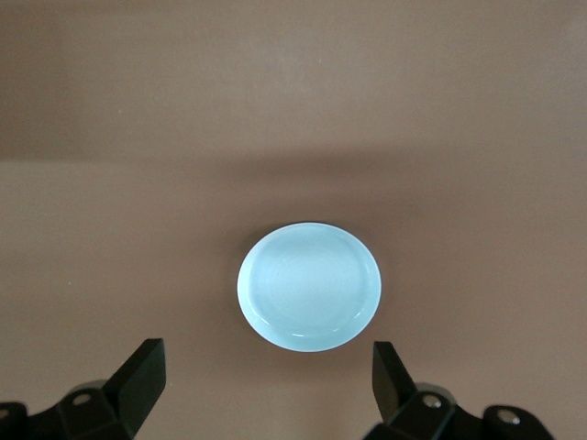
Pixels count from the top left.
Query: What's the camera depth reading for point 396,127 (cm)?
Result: The camera is 41.2 cm from point 396,127.
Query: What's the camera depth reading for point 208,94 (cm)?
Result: The camera is 40.5 cm from point 208,94.
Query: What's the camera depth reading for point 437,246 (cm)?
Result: The camera is 45.4 cm from point 437,246.
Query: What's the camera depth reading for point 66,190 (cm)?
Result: The camera is 44.0 cm from point 66,190.
